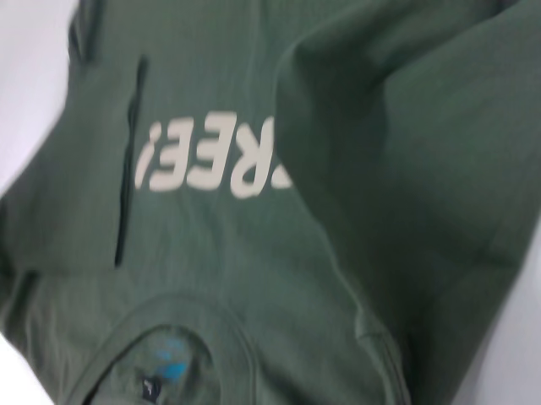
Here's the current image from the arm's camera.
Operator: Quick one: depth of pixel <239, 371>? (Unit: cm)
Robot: 28.2
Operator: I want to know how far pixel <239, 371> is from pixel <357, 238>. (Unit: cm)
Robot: 10.1
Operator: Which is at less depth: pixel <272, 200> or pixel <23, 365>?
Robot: pixel <272, 200>
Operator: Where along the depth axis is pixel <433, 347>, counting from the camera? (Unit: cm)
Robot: 22.1
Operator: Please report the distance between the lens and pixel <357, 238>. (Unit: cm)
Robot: 24.9
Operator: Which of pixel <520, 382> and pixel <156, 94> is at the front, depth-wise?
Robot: pixel <520, 382>
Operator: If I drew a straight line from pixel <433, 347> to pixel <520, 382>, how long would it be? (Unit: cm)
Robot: 3.5
